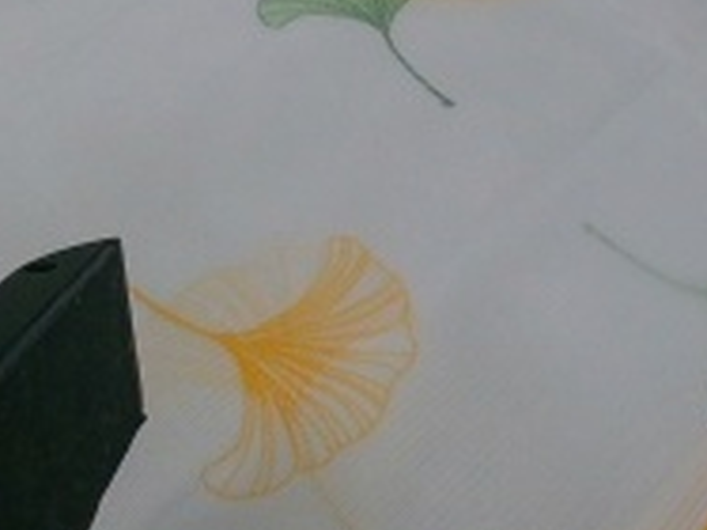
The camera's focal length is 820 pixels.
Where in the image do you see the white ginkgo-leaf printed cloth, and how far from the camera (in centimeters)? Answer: (368, 104), 18 cm
